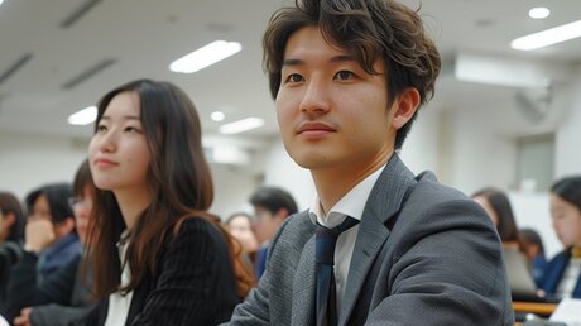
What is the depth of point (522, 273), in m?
4.273
